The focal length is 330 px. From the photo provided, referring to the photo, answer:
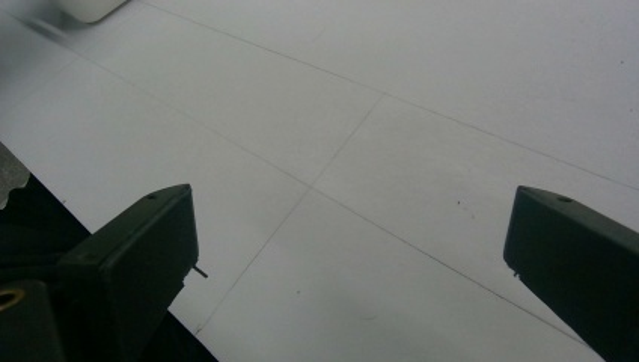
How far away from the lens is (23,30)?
383 mm

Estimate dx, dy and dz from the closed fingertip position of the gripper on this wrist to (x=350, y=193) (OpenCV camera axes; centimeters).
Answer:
(1.1, 0.2, 9.5)

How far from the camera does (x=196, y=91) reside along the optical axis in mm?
281

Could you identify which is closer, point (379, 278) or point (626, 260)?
point (626, 260)

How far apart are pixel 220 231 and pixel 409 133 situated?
141 millimetres

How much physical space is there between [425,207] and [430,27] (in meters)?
0.16

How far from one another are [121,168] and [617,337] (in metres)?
0.28

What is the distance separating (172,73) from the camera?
0.981 feet

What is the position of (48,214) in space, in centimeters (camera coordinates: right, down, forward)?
(-22.5, 2.9, 27.1)

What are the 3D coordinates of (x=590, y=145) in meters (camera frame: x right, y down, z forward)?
(0.163, -0.021, 0.196)

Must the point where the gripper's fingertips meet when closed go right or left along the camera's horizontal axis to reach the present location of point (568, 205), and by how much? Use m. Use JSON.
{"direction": "right", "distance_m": 0.052}

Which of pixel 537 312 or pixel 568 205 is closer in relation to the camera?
pixel 568 205

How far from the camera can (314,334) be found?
17.1 centimetres

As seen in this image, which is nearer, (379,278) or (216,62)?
(379,278)

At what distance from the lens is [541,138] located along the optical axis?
0.20 meters

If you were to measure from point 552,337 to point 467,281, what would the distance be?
1.65 inches

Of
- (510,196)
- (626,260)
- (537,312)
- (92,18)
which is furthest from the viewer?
(92,18)

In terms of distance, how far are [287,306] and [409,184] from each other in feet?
0.34

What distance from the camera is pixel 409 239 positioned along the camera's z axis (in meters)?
0.19

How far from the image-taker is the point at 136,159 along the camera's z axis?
25.4 cm

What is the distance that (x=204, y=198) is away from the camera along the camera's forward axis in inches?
8.87

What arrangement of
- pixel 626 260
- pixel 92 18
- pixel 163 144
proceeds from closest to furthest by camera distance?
pixel 626 260, pixel 163 144, pixel 92 18

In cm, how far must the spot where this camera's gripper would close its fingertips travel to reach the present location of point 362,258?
8.4

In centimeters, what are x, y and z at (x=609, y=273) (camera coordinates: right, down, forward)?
(5.9, 1.9, 6.6)

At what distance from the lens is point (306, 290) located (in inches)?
7.20

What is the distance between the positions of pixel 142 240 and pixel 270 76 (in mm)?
231

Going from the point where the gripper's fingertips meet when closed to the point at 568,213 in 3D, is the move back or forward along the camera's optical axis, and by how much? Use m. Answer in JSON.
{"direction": "back", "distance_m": 0.036}
